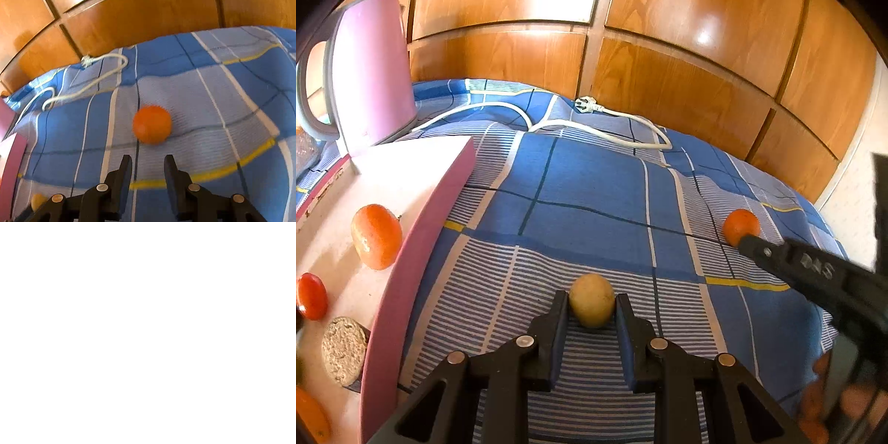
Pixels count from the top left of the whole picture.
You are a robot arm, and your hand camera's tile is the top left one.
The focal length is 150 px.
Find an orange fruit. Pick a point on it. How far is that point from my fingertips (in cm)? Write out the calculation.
Where the fingertips would meet: pixel (148, 160), depth ~ 12.9 cm
Orange fruit: pixel (152, 125), depth ~ 13.5 cm
Ahead = object depth - fingertip depth = 13.5 - 12.9 = 0.6 cm
Right of the fingertips ~ 0.3 cm
Down from the fingertips ~ -3.1 cm
Distance = sqrt(ahead**2 + right**2 + down**2) = sqrt(0.6**2 + 0.3**2 + (-3.1)**2) = 3.2 cm
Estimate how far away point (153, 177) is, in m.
0.13
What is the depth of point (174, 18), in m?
0.30
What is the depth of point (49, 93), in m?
0.34
